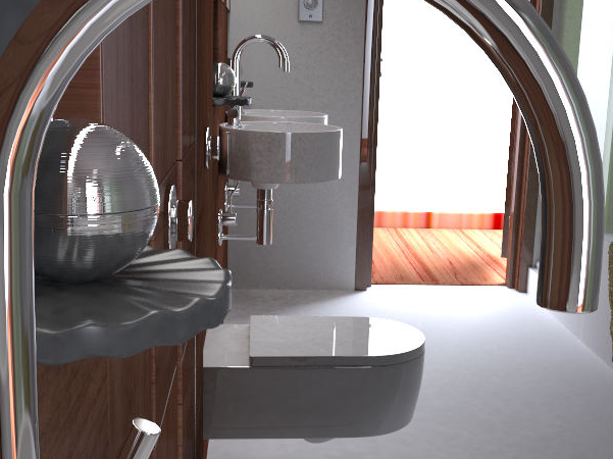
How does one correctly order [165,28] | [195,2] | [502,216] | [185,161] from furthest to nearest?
[502,216] > [195,2] > [185,161] > [165,28]

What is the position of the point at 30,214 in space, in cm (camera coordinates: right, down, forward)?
(-8, 0, 26)

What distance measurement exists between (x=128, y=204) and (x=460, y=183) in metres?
1.23

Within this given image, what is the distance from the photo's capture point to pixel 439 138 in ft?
5.53

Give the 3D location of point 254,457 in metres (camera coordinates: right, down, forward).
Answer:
(-0.10, 0.45, 1.79)

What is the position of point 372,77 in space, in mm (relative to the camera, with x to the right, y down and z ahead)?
(122, -279, 1656)

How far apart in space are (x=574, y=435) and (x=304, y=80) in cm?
90

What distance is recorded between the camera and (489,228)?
5.66ft

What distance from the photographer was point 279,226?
170cm

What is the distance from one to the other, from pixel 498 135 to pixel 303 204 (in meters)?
0.39

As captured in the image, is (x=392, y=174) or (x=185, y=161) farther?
(x=392, y=174)

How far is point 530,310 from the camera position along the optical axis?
1.76 m

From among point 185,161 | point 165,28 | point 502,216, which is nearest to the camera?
point 165,28

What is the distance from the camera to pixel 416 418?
5.88 feet

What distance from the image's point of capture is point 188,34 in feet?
4.79

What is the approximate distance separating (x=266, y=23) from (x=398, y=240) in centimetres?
47

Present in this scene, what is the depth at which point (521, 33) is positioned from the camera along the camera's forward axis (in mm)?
253

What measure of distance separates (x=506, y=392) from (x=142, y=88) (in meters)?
1.11

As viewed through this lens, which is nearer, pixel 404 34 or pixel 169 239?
pixel 169 239

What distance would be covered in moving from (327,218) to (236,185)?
183 millimetres

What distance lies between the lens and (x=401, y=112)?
1.67 meters

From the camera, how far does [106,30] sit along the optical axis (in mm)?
252
